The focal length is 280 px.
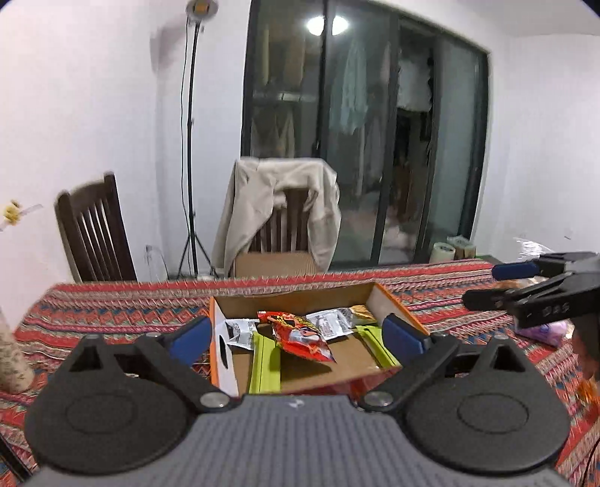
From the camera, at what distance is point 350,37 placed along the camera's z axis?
1709 millimetres

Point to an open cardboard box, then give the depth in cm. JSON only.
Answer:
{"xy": [378, 295], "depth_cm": 52.8}

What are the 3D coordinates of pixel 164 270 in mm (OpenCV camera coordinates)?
(-885, 140, 1730)

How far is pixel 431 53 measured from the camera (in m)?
1.870

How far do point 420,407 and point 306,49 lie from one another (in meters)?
2.253

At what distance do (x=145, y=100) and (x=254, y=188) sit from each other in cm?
89.0

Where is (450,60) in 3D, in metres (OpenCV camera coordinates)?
(1.388, -1.718, 1.816)

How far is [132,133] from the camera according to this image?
3.751 ft

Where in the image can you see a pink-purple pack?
[543,331]

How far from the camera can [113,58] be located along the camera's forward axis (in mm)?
751

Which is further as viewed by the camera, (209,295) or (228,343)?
(209,295)

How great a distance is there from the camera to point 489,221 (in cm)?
236.6

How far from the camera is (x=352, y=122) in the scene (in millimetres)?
2113

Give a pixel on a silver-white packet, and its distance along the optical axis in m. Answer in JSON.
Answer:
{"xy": [330, 324], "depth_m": 0.490}

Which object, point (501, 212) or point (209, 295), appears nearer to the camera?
point (209, 295)

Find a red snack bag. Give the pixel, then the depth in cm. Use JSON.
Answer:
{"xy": [300, 333], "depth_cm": 41.3}

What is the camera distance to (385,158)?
2074mm

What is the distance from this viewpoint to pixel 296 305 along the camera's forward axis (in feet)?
1.689

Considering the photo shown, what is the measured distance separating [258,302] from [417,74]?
2907 millimetres

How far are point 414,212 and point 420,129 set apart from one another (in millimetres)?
907

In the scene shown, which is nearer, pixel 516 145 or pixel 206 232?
pixel 206 232
